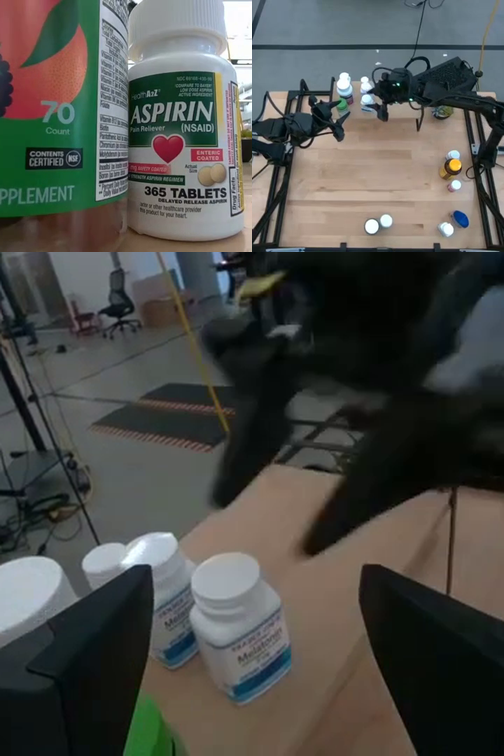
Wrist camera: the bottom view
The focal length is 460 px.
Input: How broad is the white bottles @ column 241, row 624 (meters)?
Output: Around 0.052 m
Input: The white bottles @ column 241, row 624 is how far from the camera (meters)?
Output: Around 0.247 m
